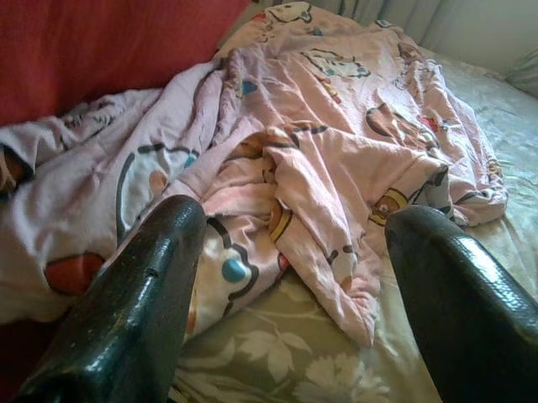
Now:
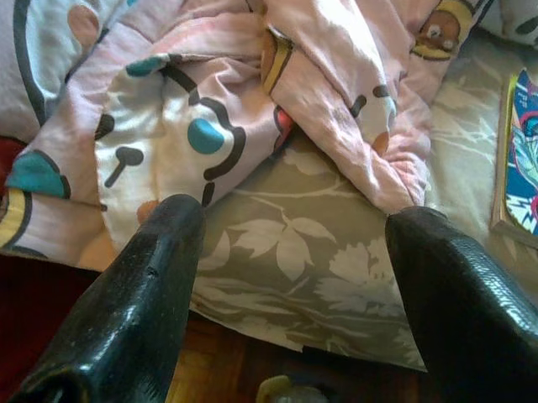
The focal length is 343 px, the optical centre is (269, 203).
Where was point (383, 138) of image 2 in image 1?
[348, 280]
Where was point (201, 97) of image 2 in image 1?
[232, 243]
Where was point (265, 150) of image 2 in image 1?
[268, 282]
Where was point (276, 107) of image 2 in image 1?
[279, 253]
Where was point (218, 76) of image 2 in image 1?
[244, 230]
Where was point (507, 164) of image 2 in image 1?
hidden
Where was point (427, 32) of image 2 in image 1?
[379, 207]
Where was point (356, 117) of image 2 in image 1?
[330, 264]
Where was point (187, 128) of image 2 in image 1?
[222, 265]
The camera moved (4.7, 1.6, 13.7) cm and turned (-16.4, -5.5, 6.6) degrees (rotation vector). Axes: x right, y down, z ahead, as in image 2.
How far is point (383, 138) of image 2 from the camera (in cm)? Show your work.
Match in image 1: (348, 280)
Lens distortion: small
With the camera's turn undone = (348, 280) rotated by (16.4, 5.5, -6.6) degrees = (385, 170)
Disparity in y = 170 − 138 = 32 px
Pixels from centre = 170 − 203 = -33 px
Depth = (focal length × move down − pixels from centre × move ahead) ÷ disparity = (343 × 1.6 − (-33) × 13.7) ÷ 32 = (548.8 − (-452.1)) ÷ 32 = 1000.9 ÷ 32 = 31.3 cm
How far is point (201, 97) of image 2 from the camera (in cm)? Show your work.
Match in image 1: (232, 243)
Lens distortion: small
With the camera's turn undone = (232, 243) rotated by (16.4, 5.5, -6.6) degrees = (264, 146)
Disparity in x = 264 − 201 = 63 px
Pixels from centre = 264 − 269 = -5 px
Depth = (focal length × move right − pixels from centre × move ahead) ÷ disparity = (343 × 4.7 − (-5) × 13.7) ÷ 63 = (1612.1 − (-68.5)) ÷ 63 = 1680.6 ÷ 63 = 26.7 cm
